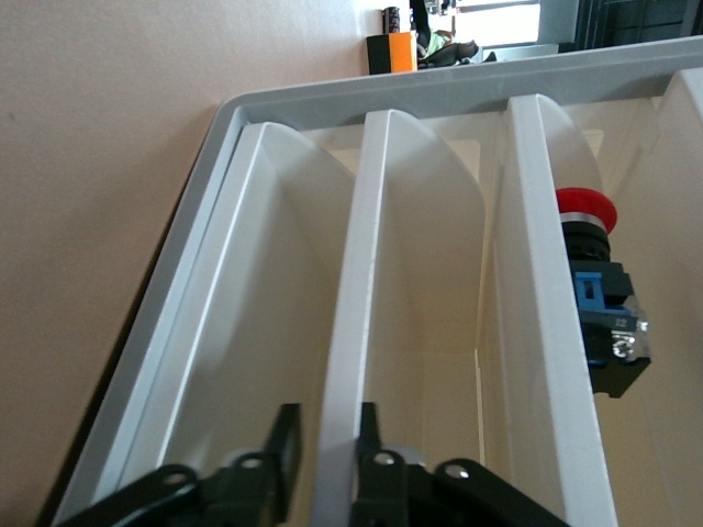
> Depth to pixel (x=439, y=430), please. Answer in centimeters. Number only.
37.6
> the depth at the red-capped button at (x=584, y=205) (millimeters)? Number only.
172
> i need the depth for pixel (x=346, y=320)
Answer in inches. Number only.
6.0
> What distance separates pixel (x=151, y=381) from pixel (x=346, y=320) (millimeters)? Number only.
74
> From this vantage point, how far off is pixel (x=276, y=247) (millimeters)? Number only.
240
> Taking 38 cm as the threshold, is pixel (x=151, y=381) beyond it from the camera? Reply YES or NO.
NO
